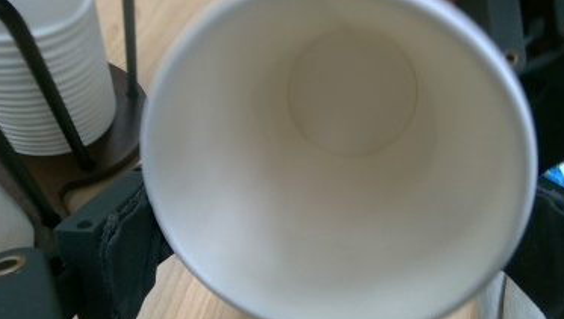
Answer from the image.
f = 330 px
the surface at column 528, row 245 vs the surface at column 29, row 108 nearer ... surface at column 528, row 245
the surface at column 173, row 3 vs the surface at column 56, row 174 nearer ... surface at column 56, row 174
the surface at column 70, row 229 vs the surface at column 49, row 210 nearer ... surface at column 70, row 229
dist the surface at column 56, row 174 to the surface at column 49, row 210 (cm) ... 3.3
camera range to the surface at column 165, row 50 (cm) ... 29.0
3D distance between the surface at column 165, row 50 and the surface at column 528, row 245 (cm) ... 29.3
